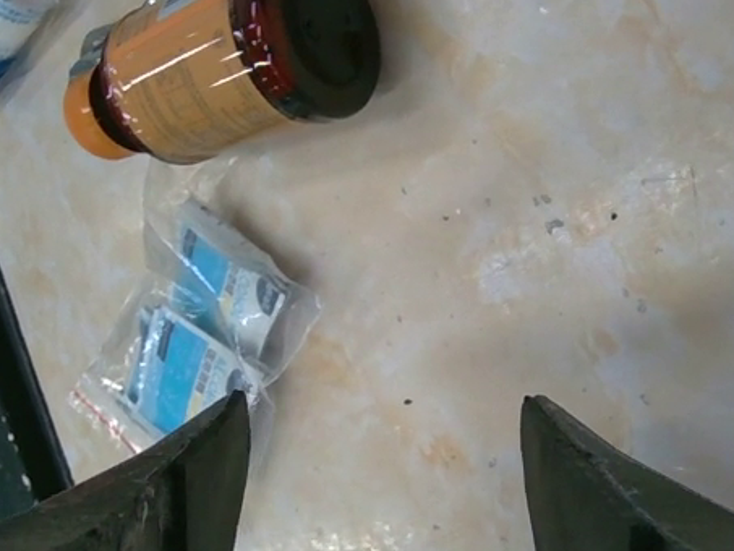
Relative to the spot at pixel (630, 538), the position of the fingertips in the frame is higher.
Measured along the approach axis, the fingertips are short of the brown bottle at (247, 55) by 6.9 cm.
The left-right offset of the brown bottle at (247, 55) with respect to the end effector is 3.1 cm to the left.
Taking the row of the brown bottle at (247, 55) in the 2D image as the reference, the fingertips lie below it.
